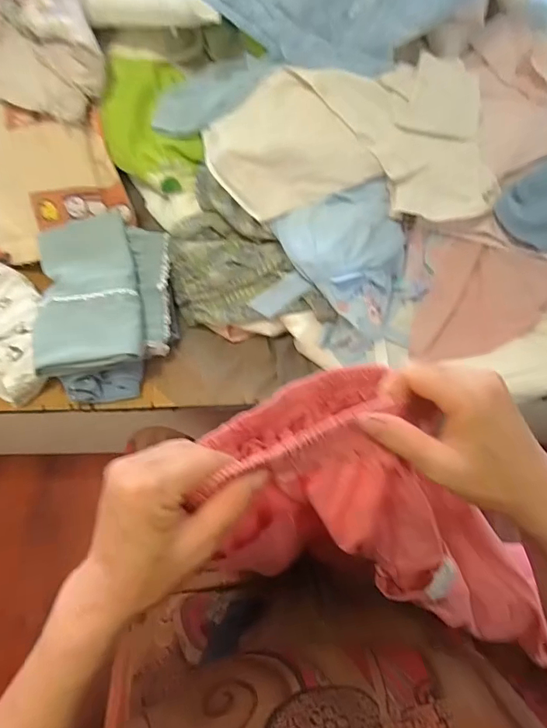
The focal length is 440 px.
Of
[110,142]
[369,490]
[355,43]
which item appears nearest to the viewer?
[369,490]

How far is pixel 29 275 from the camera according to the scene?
76.7 centimetres

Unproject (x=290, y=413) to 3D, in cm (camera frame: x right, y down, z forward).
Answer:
(1.3, 4.0, 35.9)

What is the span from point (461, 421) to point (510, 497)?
53 mm

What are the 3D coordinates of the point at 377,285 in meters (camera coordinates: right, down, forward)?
(0.160, -0.122, 0.686)

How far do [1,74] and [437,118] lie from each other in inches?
26.65

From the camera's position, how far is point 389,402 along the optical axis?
0.283 meters

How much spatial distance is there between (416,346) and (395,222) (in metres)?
0.198

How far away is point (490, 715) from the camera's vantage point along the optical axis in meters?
0.245

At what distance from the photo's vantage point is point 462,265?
70.7 centimetres

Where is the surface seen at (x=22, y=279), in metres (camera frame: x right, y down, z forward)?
(-0.430, -0.146, 0.763)

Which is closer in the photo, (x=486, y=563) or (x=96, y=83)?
(x=486, y=563)

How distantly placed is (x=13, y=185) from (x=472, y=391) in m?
0.806

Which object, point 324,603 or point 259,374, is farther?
point 259,374

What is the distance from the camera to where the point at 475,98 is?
2.145 feet

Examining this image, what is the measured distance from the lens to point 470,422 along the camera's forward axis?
254mm

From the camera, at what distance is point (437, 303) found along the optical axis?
71.3 cm

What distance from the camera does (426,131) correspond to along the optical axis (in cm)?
64.9

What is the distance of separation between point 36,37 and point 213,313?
18.63 inches

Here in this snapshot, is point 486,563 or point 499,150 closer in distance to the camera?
point 486,563

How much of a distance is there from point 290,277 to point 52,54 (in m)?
0.477

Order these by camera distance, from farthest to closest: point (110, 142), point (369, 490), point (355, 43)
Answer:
point (110, 142) → point (355, 43) → point (369, 490)

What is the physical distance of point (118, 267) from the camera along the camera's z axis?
2.314ft
